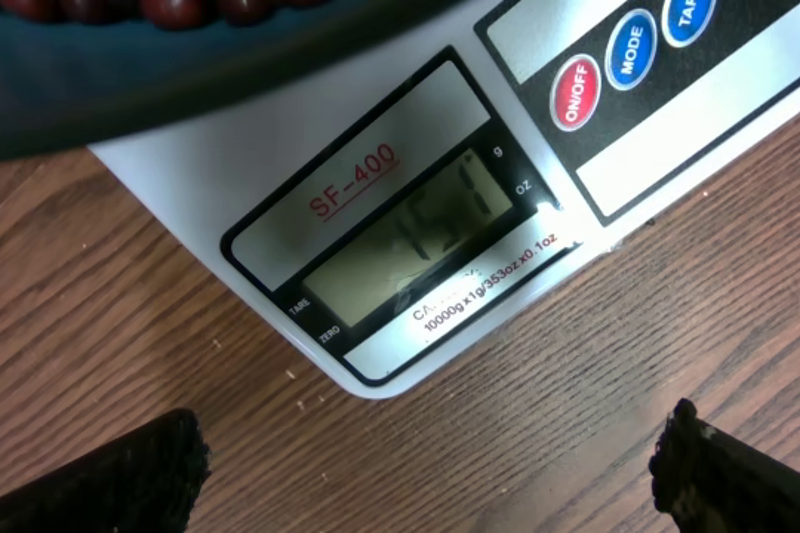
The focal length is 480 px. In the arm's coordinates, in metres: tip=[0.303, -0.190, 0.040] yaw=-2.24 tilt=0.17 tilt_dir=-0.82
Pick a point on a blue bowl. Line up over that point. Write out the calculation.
Blue bowl: pixel (71, 83)
Spot straight below the gripper: (434, 358)
Offset right in the image ≈ -0.078 m
Offset up in the image ≈ 0.067 m
Image right, in the arm's axes = (cos(yaw), sin(yaw)) = (cos(-2.24), sin(-2.24)) = (-0.620, -0.784)
Image up, in the arm's axes = (-sin(yaw), cos(yaw)) = (0.784, -0.620)
Move = offset right × image right + offset up × image up = -0.078 × (-0.620, -0.784) + 0.067 × (0.784, -0.620) = (0.101, 0.020) m
Goal = tip + move = (0.303, -0.190) + (0.101, 0.020) = (0.404, -0.170) m
Distance to move = √(0.101² + 0.020²) = 0.103 m
Lined up before the move (within 0.02 m)? 0.103 ≥ 0.02, so no
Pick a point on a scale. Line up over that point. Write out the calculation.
Scale: pixel (400, 193)
Spot straight below the gripper: (434, 358)
Offset right in the image ≈ -0.008 m
Offset up in the image ≈ 0.044 m
Image right, in the arm's axes = (cos(yaw), sin(yaw)) = (cos(-2.24), sin(-2.24)) = (-0.620, -0.784)
Image up, in the arm's axes = (-sin(yaw), cos(yaw)) = (0.784, -0.620)
Move = offset right × image right + offset up × image up = -0.008 × (-0.620, -0.784) + 0.044 × (0.784, -0.620) = (0.039, -0.021) m
Goal = tip + move = (0.303, -0.190) + (0.039, -0.021) = (0.342, -0.211) m
Distance to move = √(0.039² + (-0.021)²) = 0.044 m
Lined up before the move (within 0.02 m)? 0.044 ≥ 0.02, so no
